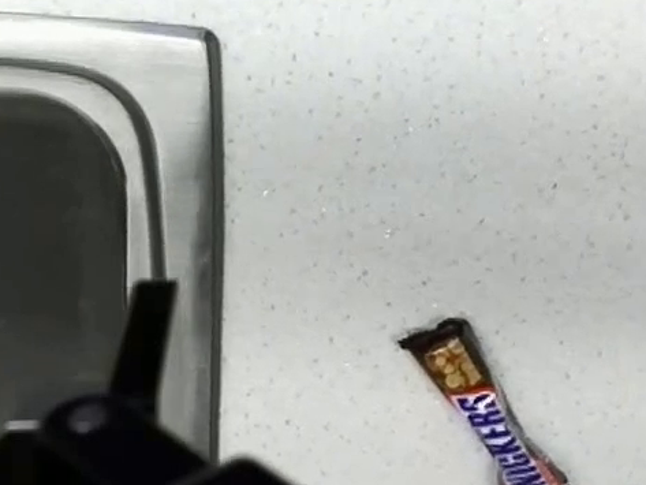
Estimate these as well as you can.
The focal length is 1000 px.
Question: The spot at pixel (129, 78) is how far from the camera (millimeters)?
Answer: 477 mm

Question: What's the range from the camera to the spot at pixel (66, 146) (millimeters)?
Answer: 618 mm

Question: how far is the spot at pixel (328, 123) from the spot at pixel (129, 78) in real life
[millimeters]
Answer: 100 mm

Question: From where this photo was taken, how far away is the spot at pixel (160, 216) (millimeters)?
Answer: 503 mm

